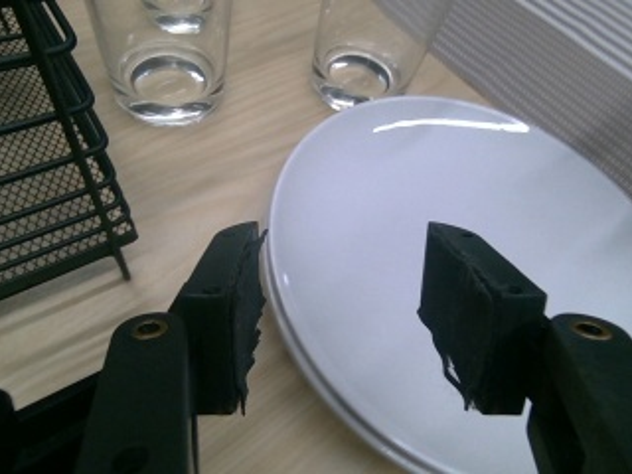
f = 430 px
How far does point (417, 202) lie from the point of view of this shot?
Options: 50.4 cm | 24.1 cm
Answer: 24.1 cm
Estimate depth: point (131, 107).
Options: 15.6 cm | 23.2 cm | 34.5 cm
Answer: 23.2 cm
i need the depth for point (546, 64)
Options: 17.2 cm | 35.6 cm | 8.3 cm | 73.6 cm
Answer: 35.6 cm
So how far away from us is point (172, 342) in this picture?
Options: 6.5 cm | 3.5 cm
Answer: 6.5 cm
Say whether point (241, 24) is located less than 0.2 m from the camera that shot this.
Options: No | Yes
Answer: No
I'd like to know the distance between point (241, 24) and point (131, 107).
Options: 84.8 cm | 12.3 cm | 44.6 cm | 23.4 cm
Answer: 12.3 cm
